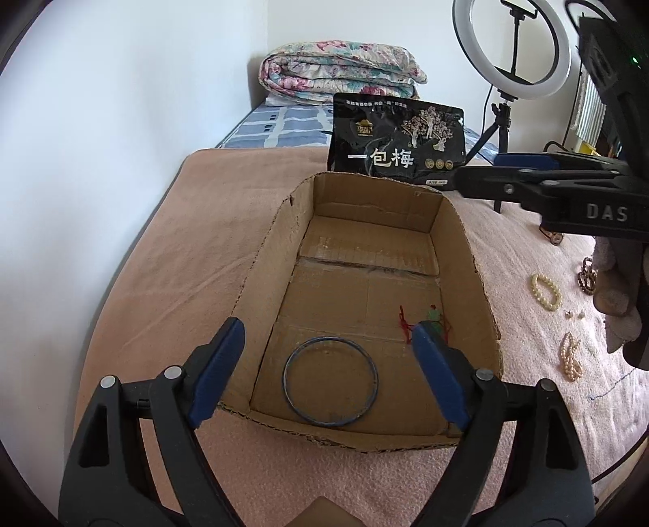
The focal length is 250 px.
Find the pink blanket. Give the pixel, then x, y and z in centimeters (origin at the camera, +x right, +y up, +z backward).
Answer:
(162, 263), at (-19.5, -1.0, -25.2)

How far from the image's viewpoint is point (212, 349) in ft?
0.267

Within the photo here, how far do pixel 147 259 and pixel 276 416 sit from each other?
240mm

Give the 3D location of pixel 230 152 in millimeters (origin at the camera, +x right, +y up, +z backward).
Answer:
(-200, 216, -465)

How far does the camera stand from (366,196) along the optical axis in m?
0.293

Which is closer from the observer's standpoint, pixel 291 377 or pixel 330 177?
pixel 291 377

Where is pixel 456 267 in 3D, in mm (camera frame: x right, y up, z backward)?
(126, -11, -219)

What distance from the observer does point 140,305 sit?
0.683 ft

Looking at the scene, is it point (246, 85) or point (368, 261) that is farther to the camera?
point (246, 85)

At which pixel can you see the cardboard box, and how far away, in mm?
[466,251], 204 mm

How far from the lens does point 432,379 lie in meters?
0.080

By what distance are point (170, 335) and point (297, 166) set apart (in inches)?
13.81

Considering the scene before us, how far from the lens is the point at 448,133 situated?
0.351 m

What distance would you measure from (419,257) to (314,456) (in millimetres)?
226

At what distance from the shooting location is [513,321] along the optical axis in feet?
0.693

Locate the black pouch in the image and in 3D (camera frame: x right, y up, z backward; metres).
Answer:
(395, 142), at (0.108, 0.176, -0.350)

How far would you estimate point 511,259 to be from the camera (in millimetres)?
283

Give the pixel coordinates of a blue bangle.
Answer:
(330, 381)

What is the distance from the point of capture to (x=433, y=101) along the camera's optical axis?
4.392 ft

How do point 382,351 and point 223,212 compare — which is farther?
point 223,212

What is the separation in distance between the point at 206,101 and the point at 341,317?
1.970 ft
